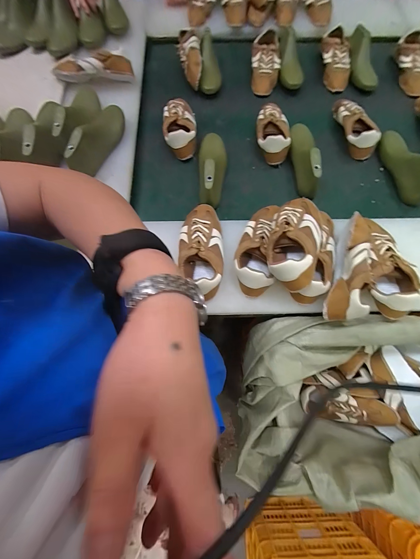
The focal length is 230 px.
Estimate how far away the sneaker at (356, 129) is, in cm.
74.8
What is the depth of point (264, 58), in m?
0.789
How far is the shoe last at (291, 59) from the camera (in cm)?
80.3
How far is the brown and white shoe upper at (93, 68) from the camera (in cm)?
71.1
